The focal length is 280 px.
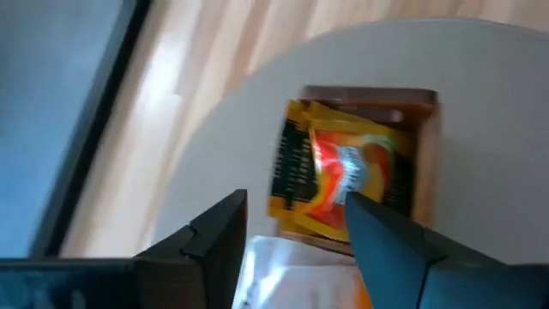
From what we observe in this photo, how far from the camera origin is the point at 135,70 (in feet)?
0.979

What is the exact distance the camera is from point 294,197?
14.9cm

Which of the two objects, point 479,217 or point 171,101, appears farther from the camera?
point 171,101

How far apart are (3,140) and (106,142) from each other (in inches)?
18.04

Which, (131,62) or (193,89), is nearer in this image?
(193,89)

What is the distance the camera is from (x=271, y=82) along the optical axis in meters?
0.238

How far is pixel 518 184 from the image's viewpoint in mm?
167

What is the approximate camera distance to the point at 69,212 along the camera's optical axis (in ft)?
0.942

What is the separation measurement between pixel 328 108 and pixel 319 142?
0.068ft

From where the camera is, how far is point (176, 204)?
24.8 centimetres

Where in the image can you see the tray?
(426, 142)

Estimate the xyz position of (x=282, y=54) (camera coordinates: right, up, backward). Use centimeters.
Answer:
(0.5, 8.8, -23.9)

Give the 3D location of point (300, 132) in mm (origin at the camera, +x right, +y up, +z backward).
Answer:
(13, 13, -155)

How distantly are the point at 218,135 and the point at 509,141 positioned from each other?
8.31 inches

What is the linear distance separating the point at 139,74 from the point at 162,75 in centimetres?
3.3

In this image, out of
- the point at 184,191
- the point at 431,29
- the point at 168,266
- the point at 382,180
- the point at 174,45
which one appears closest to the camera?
the point at 168,266

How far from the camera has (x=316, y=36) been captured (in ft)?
0.758

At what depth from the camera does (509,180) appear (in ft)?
0.552
